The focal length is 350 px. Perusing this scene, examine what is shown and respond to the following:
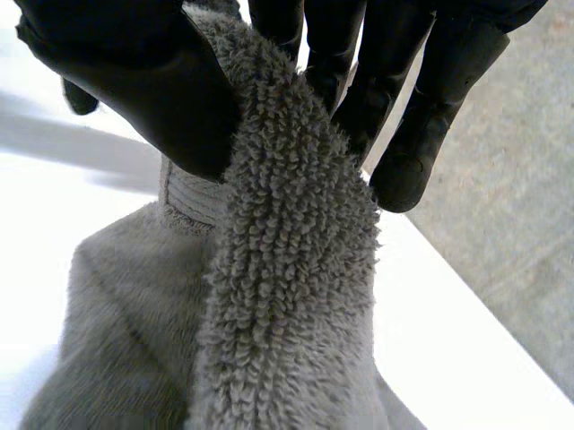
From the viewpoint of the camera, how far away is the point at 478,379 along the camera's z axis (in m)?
0.419

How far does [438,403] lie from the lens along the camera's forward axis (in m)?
0.347

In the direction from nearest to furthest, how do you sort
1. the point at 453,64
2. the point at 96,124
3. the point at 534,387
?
the point at 453,64
the point at 96,124
the point at 534,387

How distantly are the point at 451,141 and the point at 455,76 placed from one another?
2.106ft

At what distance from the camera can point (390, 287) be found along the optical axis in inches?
18.24

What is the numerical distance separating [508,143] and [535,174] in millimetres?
69

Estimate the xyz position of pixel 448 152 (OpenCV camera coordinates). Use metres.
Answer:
(0.319, -0.115, 0.681)

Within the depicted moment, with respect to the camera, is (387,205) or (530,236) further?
(530,236)

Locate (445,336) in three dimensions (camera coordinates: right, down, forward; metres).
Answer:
(0.207, 0.160, 0.450)

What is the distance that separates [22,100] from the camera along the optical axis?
333 millimetres

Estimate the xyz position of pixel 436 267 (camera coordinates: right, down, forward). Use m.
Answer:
(0.264, 0.096, 0.610)

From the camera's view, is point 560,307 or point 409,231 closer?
point 560,307

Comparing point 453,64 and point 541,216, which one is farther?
point 541,216

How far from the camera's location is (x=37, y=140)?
1.010 feet

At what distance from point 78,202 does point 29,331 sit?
11.1 cm

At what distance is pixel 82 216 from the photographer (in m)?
0.275

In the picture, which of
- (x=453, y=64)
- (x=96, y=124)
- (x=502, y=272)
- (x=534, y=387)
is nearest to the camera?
(x=453, y=64)

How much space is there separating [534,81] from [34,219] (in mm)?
721

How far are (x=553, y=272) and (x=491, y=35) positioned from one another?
596 millimetres

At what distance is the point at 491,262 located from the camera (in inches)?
23.97

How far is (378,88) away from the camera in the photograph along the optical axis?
0.407ft

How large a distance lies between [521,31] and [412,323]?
0.545m

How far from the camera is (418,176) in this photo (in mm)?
108
